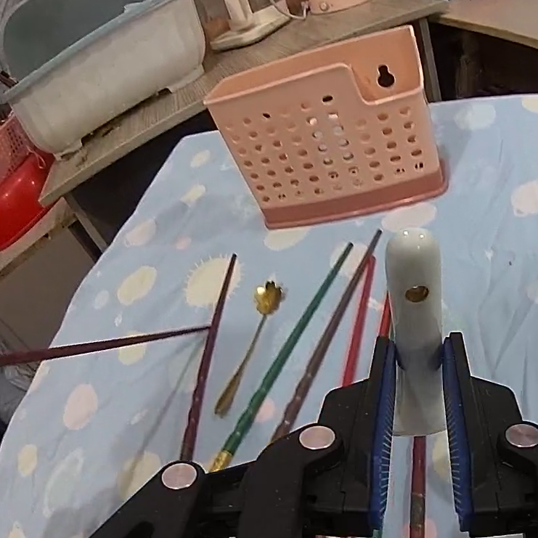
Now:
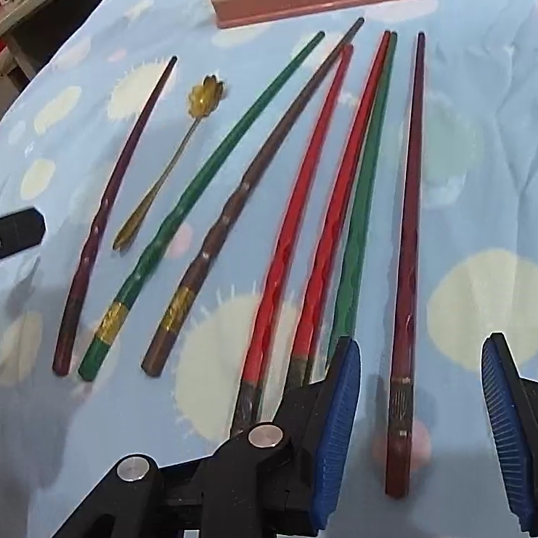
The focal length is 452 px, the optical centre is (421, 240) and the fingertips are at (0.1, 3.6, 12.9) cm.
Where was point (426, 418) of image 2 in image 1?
[433, 517]
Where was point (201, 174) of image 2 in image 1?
[276, 362]
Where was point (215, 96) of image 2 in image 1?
[276, 298]
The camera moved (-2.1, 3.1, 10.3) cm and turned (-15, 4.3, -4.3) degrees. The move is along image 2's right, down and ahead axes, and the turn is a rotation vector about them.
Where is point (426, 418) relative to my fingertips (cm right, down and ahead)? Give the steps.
In image 1: (433, 517)
Lens distortion: too large to triangulate
Depth: about 14.0 cm
Right of the camera: about 0.2 cm
Down from the camera: about 5.8 cm
Offset = (right, down, depth) - fingertips = (0.2, 5.8, 14.0) - (0.1, 3.6, 12.9) = (0.1, 2.2, 1.1) cm
If I closed now, would that point be between the fingertips? no
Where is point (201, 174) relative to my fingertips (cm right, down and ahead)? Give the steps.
In image 1: (276, 362)
Lens distortion: too large to triangulate
Depth: about 20.5 cm
Right of the camera: about -11.0 cm
Down from the camera: about -3.3 cm
Offset = (right, down, depth) - fingertips = (-11.0, -3.3, 20.5) - (0.1, 3.6, 12.9) = (-11.1, -6.9, 7.6) cm
If I closed now, would that point be between the fingertips? no
